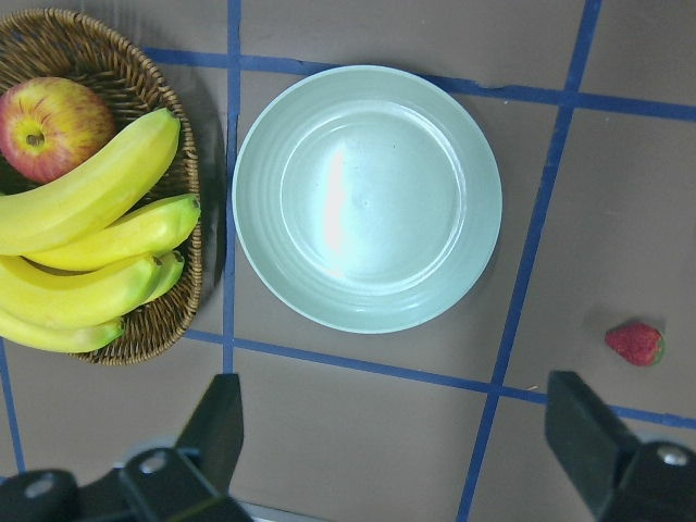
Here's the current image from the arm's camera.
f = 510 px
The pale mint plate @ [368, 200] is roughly 19 centimetres across.
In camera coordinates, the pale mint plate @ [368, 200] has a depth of 38 centimetres.
